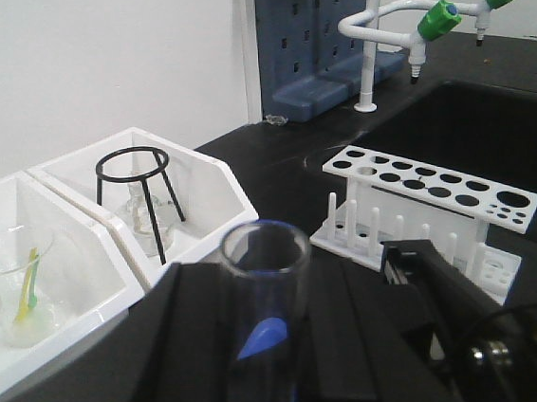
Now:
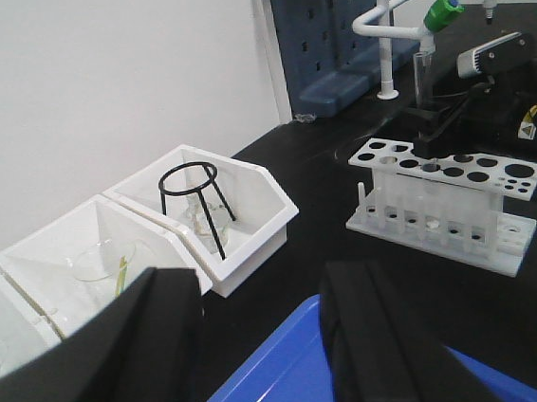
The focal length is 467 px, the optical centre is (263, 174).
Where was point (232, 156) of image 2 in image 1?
[191, 149]
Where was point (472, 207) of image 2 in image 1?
[456, 234]
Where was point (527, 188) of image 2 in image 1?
[523, 219]
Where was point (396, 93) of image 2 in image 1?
[374, 107]
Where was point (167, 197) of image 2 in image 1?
[104, 183]
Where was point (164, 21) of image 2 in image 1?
out of view
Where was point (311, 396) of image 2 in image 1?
out of view
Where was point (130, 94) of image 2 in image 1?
[79, 60]
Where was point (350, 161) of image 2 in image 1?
[324, 167]
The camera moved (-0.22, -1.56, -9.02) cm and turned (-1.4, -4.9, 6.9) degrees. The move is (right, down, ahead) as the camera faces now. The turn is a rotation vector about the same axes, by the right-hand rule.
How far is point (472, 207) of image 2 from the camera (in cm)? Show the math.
Match in image 1: (456, 234)
Lens distortion: small
Corrected for the turn = (456, 234) rotated by (1.4, 4.9, -6.9) degrees = (509, 198)
Disparity in x = 509 - 472 = 37 px
Pixels from centre = 509 - 263 = 246 px
Depth = (focal length · move right - pixels from centre · move ahead) / disparity = (467 · (-0.22) - 246 · (-9.02)) / 37 = (-102.74 - (-2218.92)) / 37 = 2116.18 / 37 = 57.2 cm
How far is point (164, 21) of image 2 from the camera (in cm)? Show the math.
Match in image 1: out of view, so can't triangulate
Depth by eye ≈ 76.2 cm
